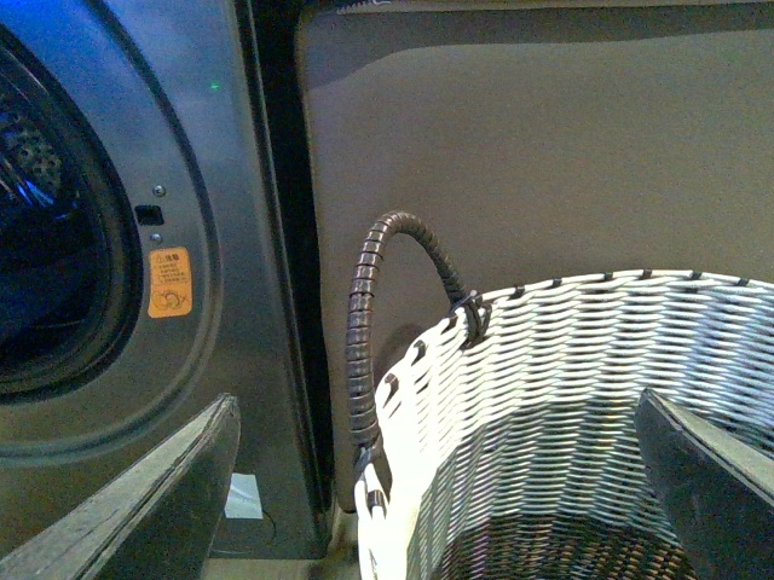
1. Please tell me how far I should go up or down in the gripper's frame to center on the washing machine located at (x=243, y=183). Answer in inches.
1.3 in down
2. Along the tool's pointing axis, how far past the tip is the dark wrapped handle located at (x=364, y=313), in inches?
3.8 in
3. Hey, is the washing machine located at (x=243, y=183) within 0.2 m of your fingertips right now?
No
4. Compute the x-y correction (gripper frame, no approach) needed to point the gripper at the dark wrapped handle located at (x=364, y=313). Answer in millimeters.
18 mm to the left and 38 mm down
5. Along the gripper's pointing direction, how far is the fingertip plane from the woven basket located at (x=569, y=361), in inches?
9.2 in
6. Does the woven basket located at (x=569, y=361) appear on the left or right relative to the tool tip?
Right
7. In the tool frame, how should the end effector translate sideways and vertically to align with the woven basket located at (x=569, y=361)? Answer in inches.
5.4 in to the right and 6.7 in down
